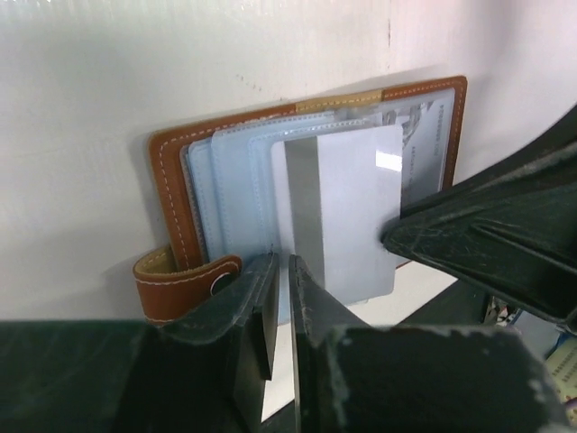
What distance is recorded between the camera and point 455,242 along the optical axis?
0.488 ft

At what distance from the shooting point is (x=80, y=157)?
10.5cm

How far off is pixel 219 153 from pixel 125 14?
0.153 feet

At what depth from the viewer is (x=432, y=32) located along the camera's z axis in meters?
0.170

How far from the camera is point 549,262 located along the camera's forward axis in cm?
13.9

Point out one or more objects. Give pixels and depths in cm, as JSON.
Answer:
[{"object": "pale credit card", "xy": [348, 208], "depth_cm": 15.3}]

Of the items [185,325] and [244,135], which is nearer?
[185,325]

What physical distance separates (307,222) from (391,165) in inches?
1.74

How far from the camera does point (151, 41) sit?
104mm

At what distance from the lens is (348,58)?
14.5 centimetres

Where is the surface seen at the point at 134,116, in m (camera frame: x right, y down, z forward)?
(-0.046, -0.031, 0.109)

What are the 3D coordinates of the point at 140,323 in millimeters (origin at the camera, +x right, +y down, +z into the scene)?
(-15, 11, 37)

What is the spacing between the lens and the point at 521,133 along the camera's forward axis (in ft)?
0.882

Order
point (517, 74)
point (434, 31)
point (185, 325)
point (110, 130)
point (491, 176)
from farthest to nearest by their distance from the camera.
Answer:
point (517, 74) → point (434, 31) → point (491, 176) → point (110, 130) → point (185, 325)

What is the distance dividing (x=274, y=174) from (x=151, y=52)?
5.6 centimetres

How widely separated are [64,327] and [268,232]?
0.359ft

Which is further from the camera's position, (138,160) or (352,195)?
(352,195)

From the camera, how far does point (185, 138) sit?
11.6 cm
